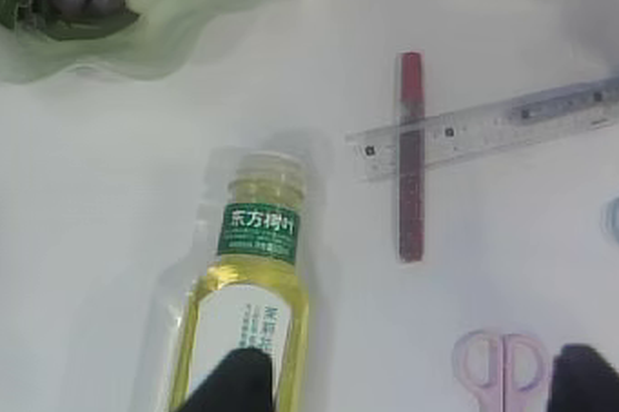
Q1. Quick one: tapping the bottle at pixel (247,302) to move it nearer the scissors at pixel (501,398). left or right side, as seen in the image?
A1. left

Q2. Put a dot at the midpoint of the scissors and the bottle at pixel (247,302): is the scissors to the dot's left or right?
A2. right

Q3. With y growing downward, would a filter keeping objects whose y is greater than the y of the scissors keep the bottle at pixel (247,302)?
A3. no

